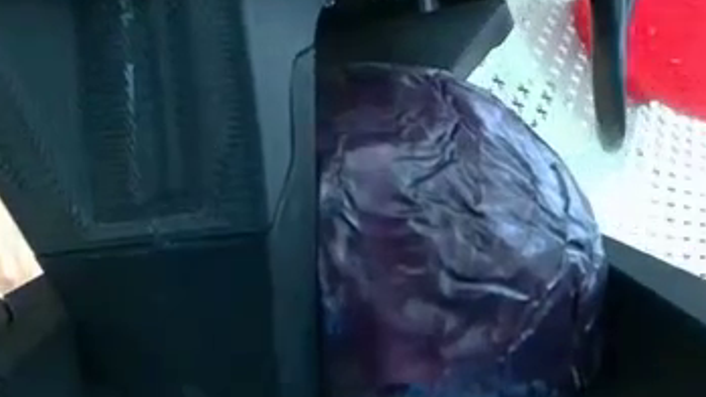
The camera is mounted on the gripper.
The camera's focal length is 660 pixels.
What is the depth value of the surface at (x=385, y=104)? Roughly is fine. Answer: Approximately 0.08 metres
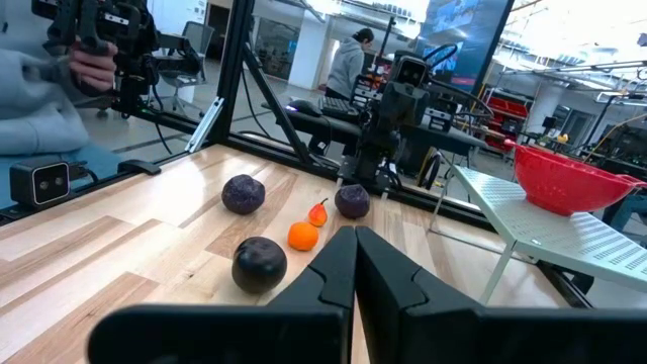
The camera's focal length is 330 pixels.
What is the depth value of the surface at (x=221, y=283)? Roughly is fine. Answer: Approximately 0.34 metres
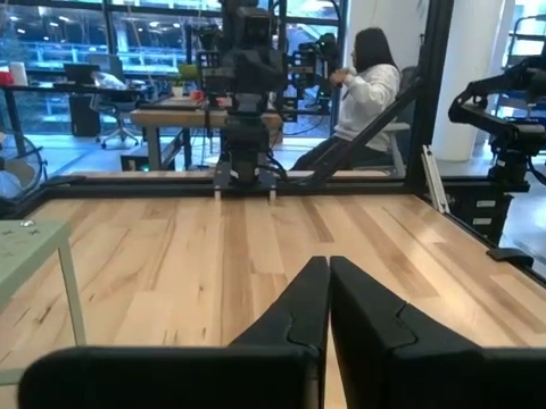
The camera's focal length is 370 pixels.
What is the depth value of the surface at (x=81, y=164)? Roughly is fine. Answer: Approximately 3.57 metres
